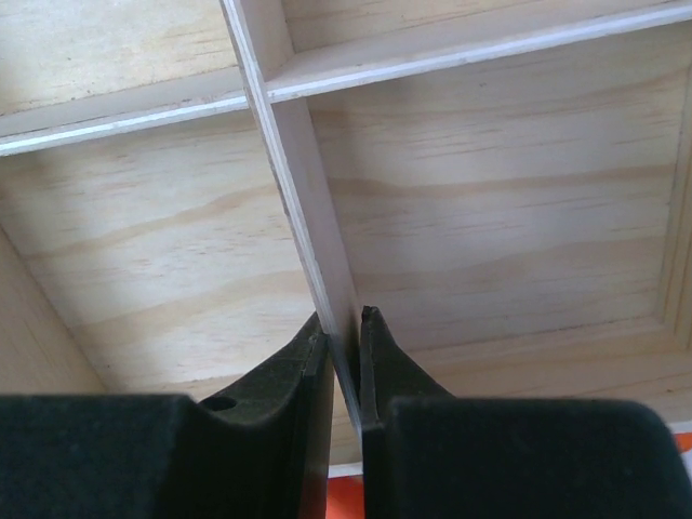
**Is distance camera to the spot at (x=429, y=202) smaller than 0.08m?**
No

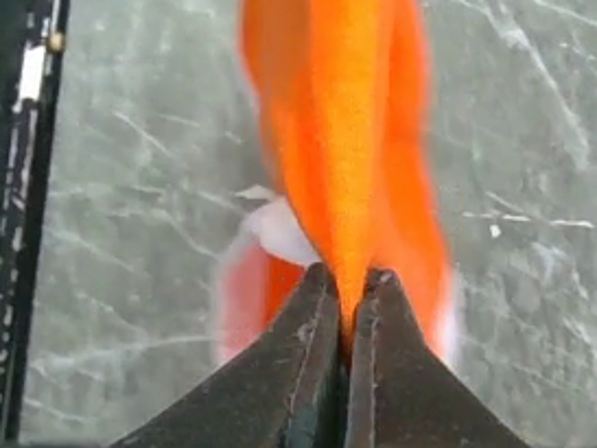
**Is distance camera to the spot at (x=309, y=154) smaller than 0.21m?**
Yes

